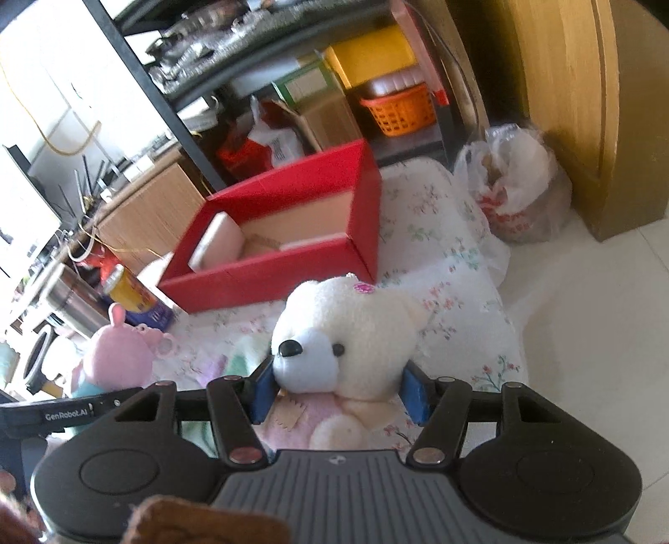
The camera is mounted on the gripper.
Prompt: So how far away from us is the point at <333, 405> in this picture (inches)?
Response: Roughly 4.7 in.

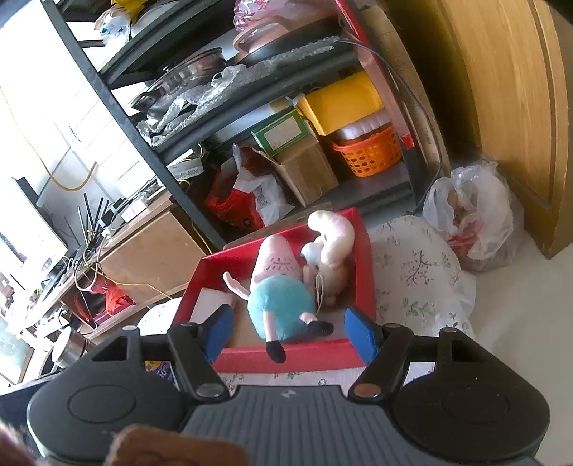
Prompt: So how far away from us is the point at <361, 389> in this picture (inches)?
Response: Roughly 2.2 in.

